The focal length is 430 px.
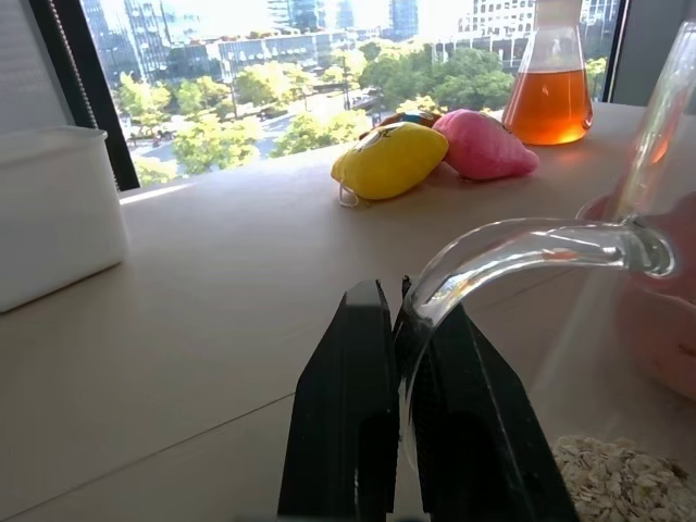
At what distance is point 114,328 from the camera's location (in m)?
0.279

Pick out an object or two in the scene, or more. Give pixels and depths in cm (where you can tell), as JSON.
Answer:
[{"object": "rolled oats", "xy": [620, 479], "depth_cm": 15.1}, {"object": "clear handle", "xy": [523, 245]}, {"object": "yellow toy", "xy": [390, 159], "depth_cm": 39.5}, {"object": "pink toy", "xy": [483, 144], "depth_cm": 40.5}]

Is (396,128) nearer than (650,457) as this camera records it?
No

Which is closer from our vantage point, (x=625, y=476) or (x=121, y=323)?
(x=625, y=476)

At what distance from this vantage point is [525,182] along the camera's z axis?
43.2 centimetres

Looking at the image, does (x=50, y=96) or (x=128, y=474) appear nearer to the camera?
(x=128, y=474)

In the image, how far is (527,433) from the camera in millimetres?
61

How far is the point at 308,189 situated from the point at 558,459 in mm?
378

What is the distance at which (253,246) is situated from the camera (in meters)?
0.368

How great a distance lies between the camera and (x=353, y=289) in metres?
0.085

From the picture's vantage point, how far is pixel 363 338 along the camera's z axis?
7.2 cm

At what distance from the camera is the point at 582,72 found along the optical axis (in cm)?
48.9

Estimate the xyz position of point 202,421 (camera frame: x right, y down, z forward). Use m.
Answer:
(-0.069, 0.075, 0.200)

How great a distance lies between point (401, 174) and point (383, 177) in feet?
0.058

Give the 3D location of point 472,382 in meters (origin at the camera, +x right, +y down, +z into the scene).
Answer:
(0.019, 0.018, 0.066)

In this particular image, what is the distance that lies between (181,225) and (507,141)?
32.7 cm

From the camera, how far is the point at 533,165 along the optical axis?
1.404 ft

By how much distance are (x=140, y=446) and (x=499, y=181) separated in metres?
0.387
